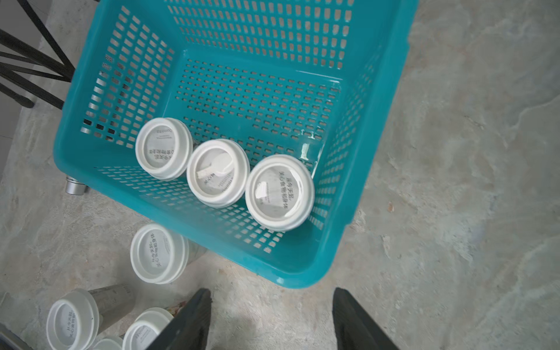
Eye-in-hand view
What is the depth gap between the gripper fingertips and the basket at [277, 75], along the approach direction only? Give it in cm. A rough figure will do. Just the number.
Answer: 27
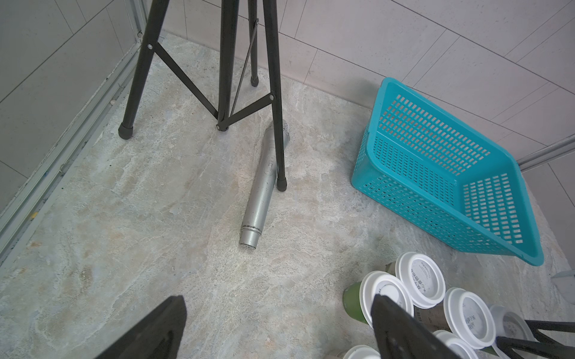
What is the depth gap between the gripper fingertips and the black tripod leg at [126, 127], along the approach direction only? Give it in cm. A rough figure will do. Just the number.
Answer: 25
